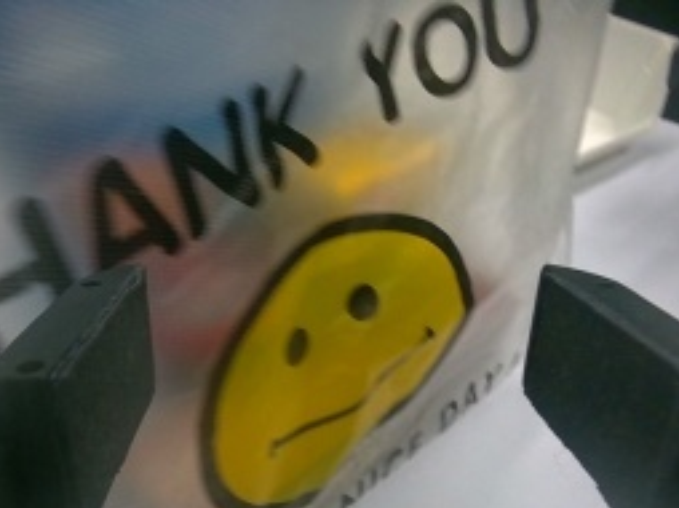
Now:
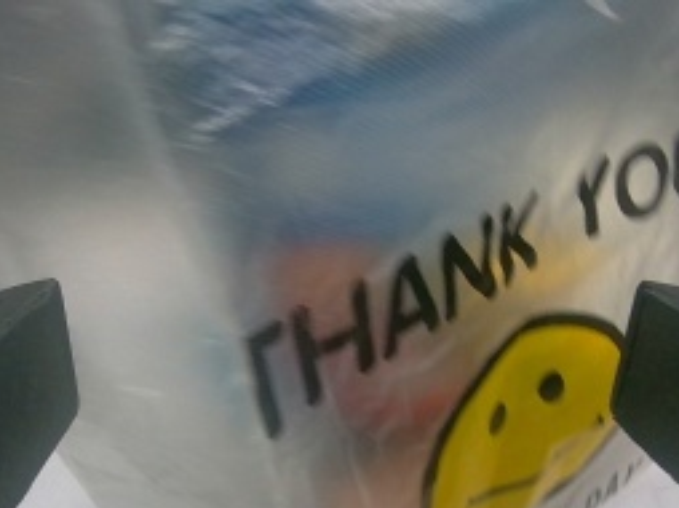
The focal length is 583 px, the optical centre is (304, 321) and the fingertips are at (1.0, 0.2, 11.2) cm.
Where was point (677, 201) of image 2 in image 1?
[494, 71]
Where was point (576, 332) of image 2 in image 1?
[385, 236]
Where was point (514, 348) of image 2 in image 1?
[305, 263]
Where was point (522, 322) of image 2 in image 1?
[310, 230]
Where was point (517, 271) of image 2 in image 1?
[290, 169]
